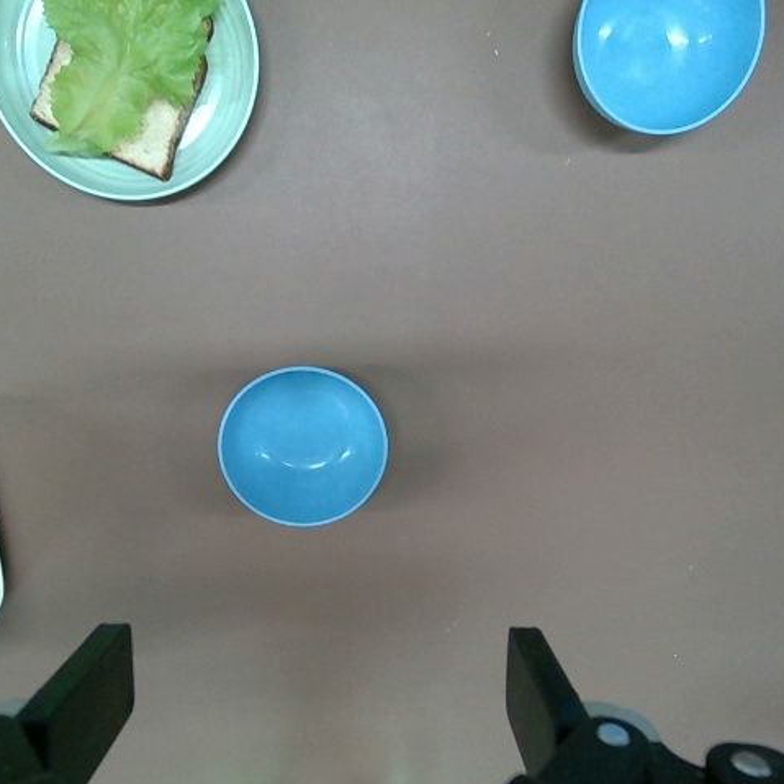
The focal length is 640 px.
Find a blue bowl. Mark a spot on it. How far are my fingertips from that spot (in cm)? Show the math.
Where the fingertips would meet: at (323, 639), depth ≈ 16.4 cm
Blue bowl: at (301, 446), depth ≈ 54.9 cm
Ahead = object depth − fingertip depth = 54.9 − 16.4 = 38.5 cm
Right of the fingertips ≈ -4.3 cm
Down from the fingertips ≈ -2.2 cm
Total distance = √(ahead² + right² + down²) = √(38.5² + (-4.3)² + (-2.2)²) = 38.8 cm
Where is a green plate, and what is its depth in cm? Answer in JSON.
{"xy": [15, 36], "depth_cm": 45.7}
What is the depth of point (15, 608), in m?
0.586
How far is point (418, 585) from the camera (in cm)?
59.7
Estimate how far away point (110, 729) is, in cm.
13.7
